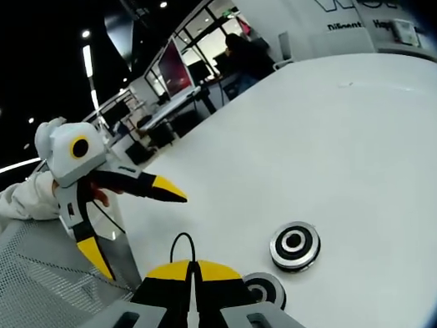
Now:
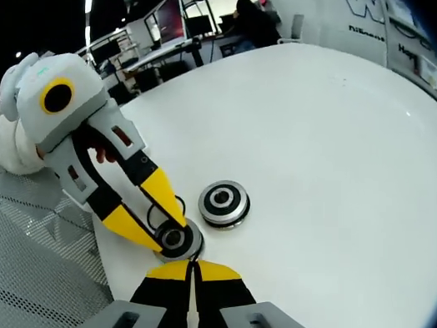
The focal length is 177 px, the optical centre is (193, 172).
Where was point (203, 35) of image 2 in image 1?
[204, 80]
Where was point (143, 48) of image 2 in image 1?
[151, 105]
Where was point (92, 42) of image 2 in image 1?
[100, 106]
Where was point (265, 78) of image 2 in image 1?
[283, 108]
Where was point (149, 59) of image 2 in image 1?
[164, 114]
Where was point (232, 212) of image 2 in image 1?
[307, 253]
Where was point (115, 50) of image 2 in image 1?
[125, 111]
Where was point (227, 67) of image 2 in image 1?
[241, 106]
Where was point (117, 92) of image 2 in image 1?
[134, 152]
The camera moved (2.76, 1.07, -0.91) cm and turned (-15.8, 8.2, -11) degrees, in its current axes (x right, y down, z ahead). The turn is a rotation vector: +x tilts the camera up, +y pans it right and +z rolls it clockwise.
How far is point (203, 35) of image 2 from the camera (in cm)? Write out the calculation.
In image 1: (204, 80)
Lens distortion: too large to triangulate
Depth ≈ 194.0 cm
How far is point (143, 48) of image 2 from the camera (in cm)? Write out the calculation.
In image 1: (151, 105)
Lens distortion: too large to triangulate
Depth ≈ 357.0 cm
